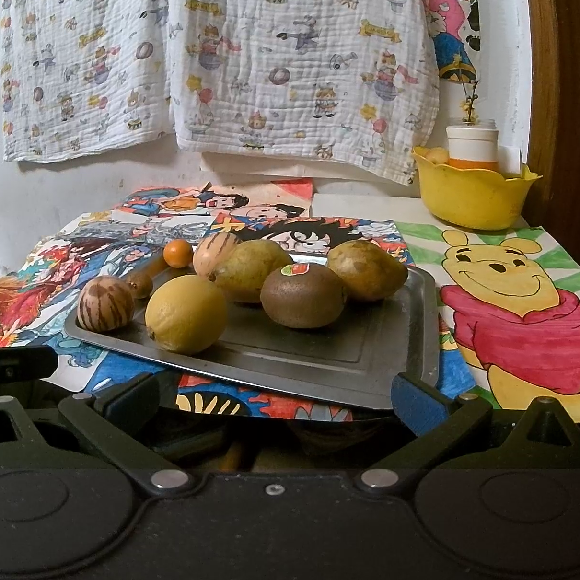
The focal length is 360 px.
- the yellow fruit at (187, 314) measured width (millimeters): 55
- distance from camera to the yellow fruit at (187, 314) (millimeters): 230
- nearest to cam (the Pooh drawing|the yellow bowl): Pooh drawing
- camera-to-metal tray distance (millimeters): 246
